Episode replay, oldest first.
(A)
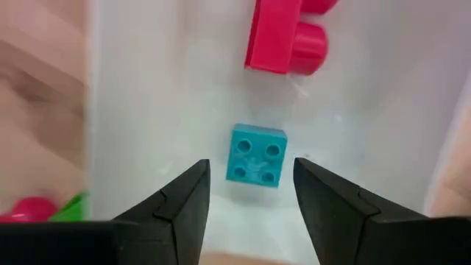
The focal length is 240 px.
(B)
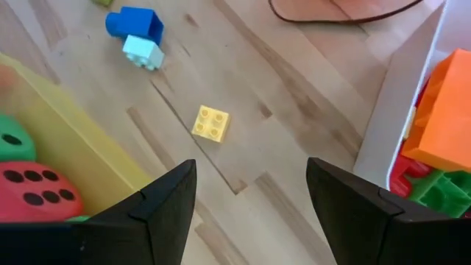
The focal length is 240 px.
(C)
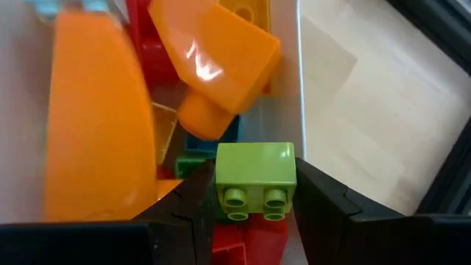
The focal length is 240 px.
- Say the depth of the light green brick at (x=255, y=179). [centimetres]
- Approx. 8.8 cm.
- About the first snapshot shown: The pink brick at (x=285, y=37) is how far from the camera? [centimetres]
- Approx. 11.3 cm.
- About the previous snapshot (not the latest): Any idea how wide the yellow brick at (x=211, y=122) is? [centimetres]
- Approx. 3.4 cm.
